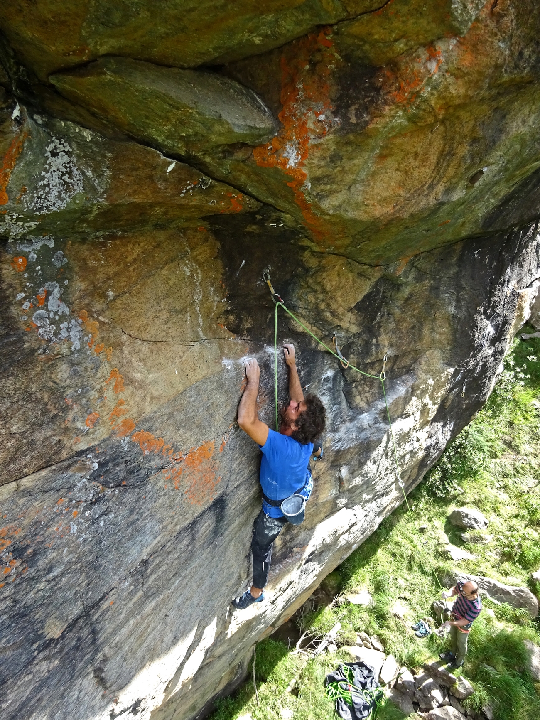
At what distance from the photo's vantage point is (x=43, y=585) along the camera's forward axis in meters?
2.22

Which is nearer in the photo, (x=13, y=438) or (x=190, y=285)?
(x=13, y=438)

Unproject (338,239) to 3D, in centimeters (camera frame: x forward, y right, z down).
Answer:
(279, 46, -81)

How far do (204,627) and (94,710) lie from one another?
1049 mm

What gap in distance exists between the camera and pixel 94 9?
1.42m

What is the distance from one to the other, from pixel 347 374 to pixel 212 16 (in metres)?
3.04

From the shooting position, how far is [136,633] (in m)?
2.77

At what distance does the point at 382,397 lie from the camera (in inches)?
175

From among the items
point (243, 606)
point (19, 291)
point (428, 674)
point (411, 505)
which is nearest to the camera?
point (19, 291)

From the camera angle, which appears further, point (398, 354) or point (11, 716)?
point (398, 354)

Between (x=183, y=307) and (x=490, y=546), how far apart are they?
5785mm

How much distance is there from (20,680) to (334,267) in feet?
10.5

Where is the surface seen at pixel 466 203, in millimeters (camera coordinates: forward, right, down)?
(2789, 1314, -1049)

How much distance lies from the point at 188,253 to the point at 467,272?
2825 mm

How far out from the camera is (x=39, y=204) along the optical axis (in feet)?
5.84

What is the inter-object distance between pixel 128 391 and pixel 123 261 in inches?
29.5

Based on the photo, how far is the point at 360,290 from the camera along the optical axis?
3555 millimetres

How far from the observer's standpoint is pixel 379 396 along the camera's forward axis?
175 inches

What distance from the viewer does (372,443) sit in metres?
4.47

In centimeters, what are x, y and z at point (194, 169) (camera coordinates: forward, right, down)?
(213, -39, -98)

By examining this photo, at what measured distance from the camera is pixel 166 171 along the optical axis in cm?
205

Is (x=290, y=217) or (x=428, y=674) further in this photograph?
(x=428, y=674)

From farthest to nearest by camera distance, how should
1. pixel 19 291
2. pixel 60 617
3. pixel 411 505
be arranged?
pixel 411 505 → pixel 60 617 → pixel 19 291
